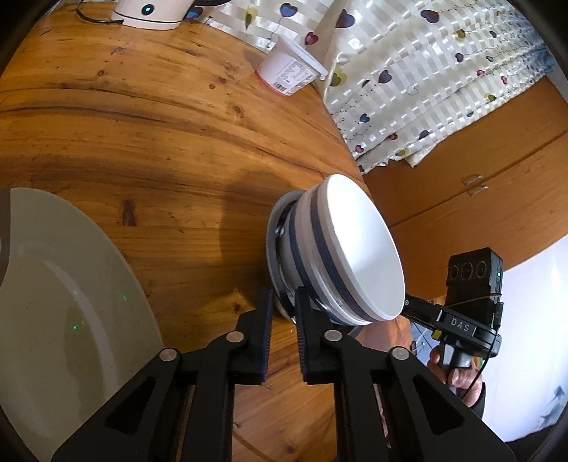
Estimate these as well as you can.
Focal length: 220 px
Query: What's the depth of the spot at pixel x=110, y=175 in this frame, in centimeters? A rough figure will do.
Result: 11 centimeters
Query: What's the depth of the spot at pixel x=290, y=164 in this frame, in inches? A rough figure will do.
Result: 10 inches
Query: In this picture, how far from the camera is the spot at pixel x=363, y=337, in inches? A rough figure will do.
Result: 9 inches
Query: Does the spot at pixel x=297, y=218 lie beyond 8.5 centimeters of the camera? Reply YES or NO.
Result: YES
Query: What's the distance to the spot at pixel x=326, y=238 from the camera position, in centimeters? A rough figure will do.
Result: 11 centimeters
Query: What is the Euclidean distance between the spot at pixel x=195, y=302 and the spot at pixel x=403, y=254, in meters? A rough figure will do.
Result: 1.02 meters
